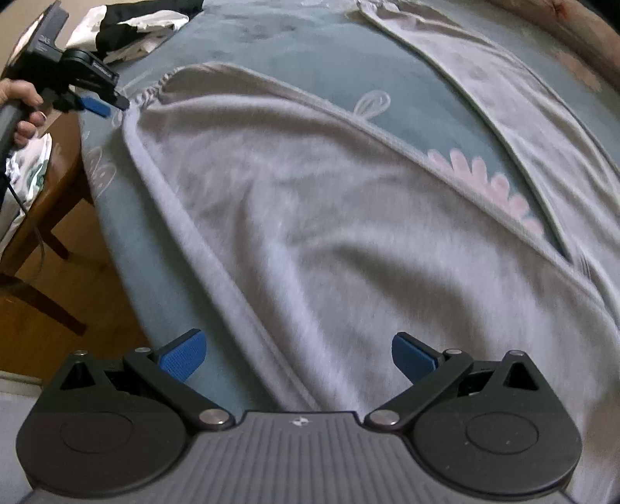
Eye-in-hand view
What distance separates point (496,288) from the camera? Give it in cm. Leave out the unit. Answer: 17.1
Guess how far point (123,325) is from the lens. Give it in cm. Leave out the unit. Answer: 79.3
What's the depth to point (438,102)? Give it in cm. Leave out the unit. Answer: 24.0
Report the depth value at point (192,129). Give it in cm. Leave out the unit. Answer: 26.9
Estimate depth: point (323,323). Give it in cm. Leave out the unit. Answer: 18.2
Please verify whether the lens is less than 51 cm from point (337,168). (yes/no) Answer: yes
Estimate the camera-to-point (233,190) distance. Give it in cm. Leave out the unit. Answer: 23.0
